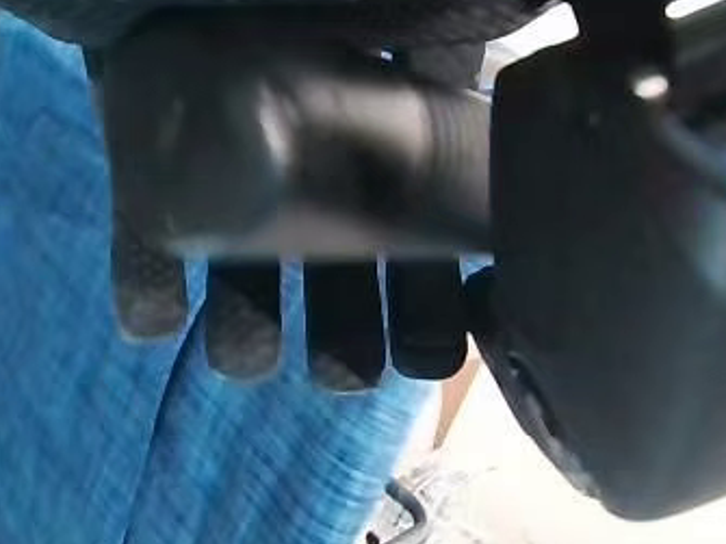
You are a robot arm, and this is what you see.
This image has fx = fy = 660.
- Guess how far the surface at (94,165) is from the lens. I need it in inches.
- It's 14.8 inches away.
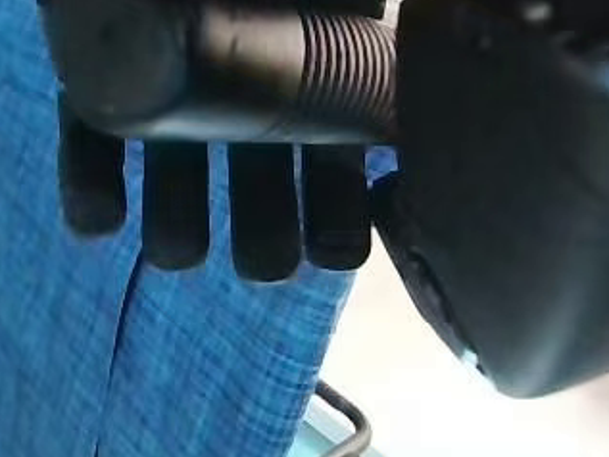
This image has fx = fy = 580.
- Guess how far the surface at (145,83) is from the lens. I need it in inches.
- It's 2.9 inches away.
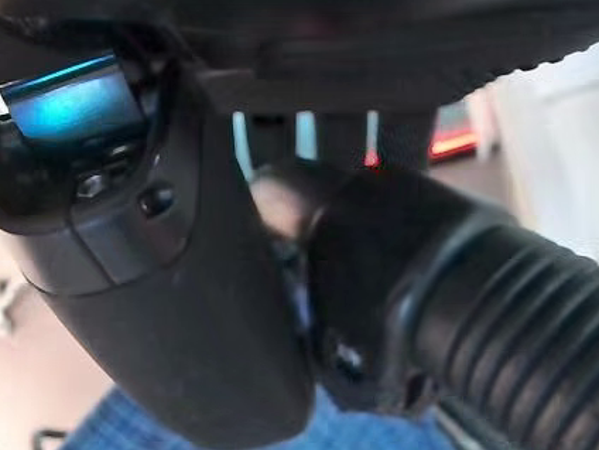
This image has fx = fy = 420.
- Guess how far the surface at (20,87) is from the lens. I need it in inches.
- It's 2.7 inches away.
